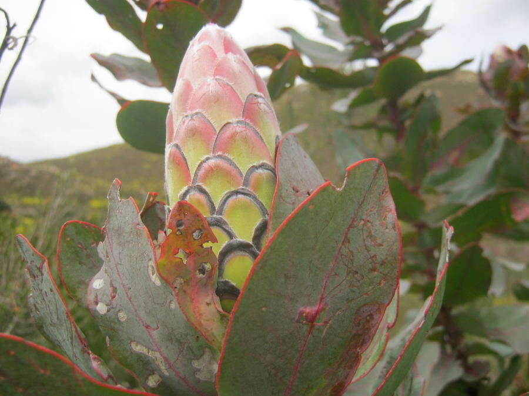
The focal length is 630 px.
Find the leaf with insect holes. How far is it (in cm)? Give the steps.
Pixel: (145, 310)
Edge pixels: (110, 190), (184, 393)
Apparent span = √((184 - 110)² + (393 - 190)²) = 216 px
Actual span ≈ 7.0 cm
Depth = focal length · actual span / apparent span = 630 · 7.0 / 216 = 20.4 cm
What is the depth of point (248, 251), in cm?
21.3
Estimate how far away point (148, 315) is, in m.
0.20
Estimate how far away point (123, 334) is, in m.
0.21
